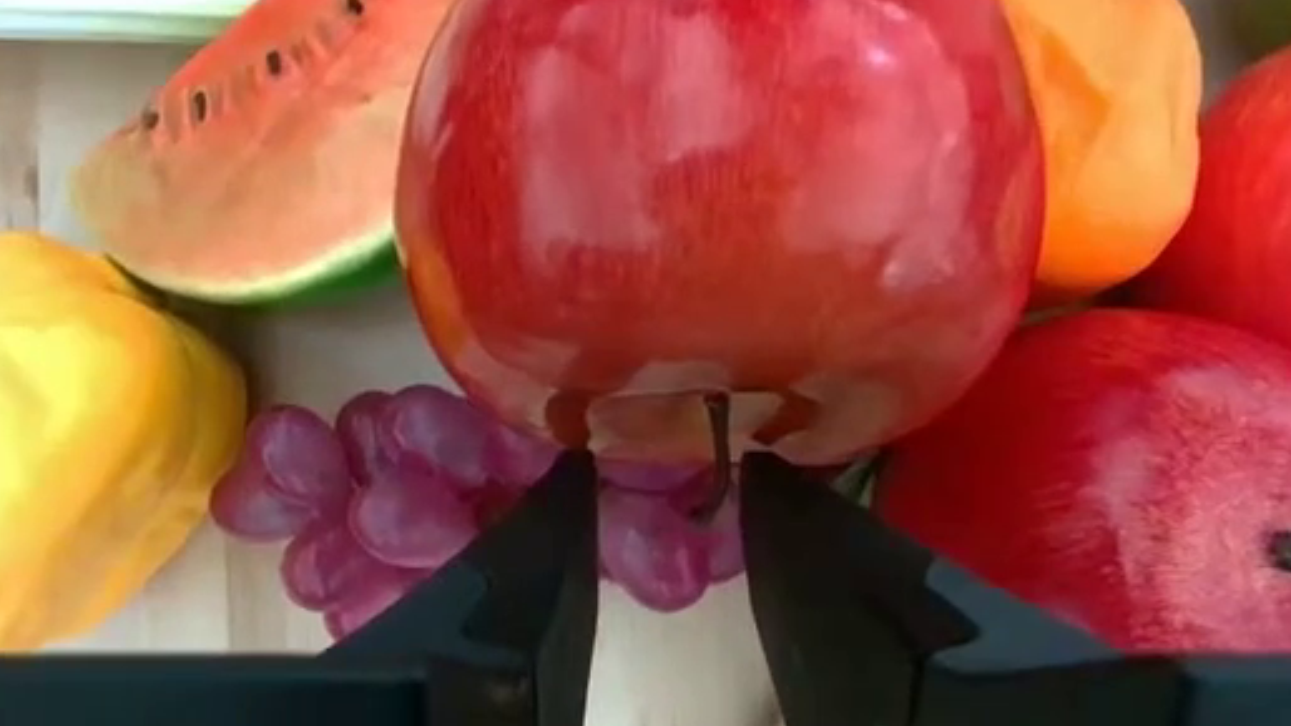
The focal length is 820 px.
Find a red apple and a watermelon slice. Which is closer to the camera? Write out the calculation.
Red apple: pixel (722, 149), depth ≈ 7.2 cm
Watermelon slice: pixel (247, 184), depth ≈ 15.3 cm
Comparison: 7.2 < 15.3
Answer: red apple
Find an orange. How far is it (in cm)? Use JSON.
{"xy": [1111, 89], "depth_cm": 12.1}
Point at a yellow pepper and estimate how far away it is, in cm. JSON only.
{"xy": [8, 438], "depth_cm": 12.8}
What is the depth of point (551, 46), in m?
0.074
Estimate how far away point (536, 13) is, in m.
0.075
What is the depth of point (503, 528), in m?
0.080
